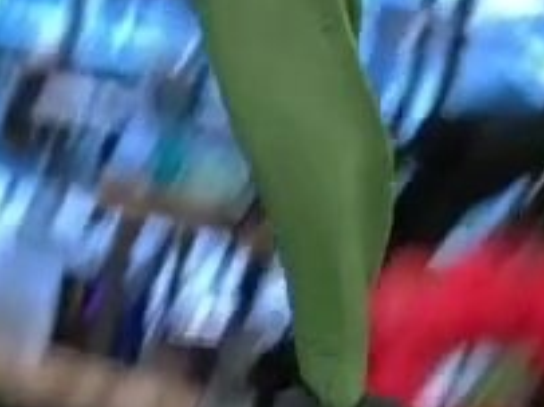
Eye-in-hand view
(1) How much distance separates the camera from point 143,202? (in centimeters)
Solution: 244.2
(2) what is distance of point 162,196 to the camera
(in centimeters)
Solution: 242.6
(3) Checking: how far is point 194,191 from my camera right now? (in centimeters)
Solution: 240.9
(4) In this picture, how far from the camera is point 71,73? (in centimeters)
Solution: 382.6
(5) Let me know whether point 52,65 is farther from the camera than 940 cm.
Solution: no
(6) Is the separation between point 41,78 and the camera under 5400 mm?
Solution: yes
